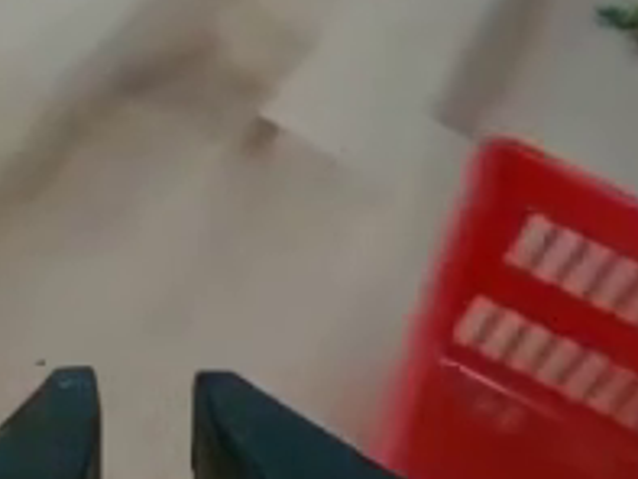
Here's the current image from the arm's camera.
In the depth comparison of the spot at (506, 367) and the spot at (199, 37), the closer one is the spot at (506, 367).
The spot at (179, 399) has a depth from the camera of 238 mm.
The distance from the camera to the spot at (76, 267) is 255 mm.
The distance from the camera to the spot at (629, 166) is 384 mm.
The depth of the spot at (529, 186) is 254 mm.
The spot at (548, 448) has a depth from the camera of 270 mm.
